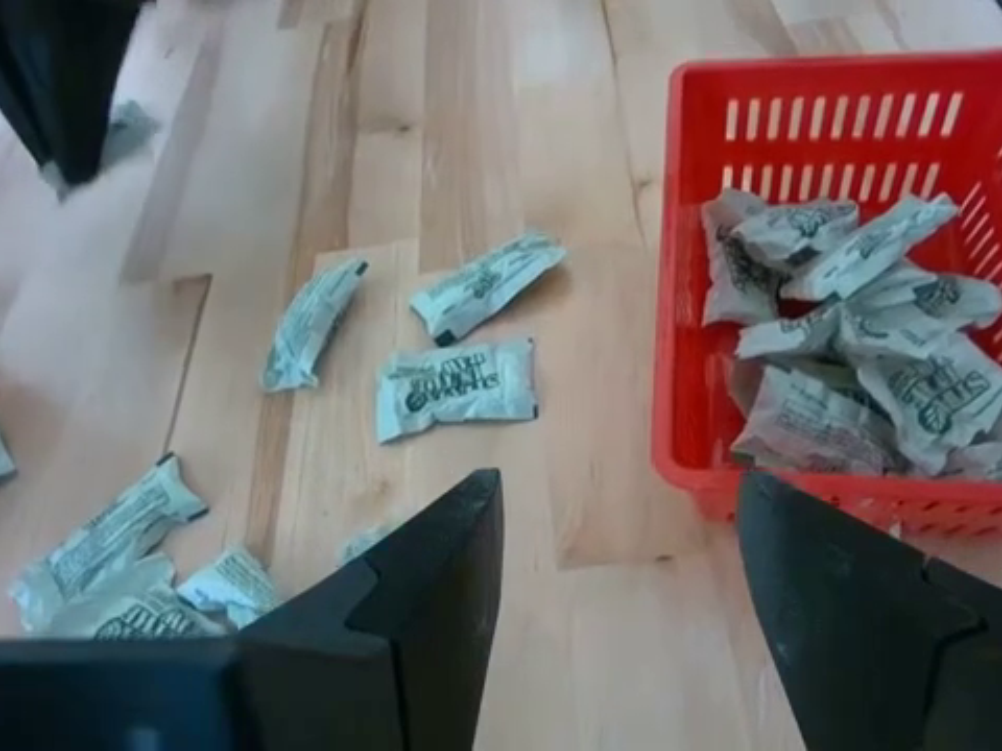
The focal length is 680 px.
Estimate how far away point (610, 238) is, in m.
0.262
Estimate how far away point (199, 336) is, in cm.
25.9
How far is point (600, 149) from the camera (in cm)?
29.1
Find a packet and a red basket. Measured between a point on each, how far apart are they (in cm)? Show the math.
Packet: at (468, 295), depth ≈ 24.1 cm
Red basket: at (869, 128), depth ≈ 22.5 cm
Gap in the image plane ≈ 14.7 cm
Depth gap = 24.1 − 22.5 = 1.6 cm
Straight-line distance = √(gap in the image plane² + depth gap²) = √(14.7² + 1.6²) = 14.8 cm
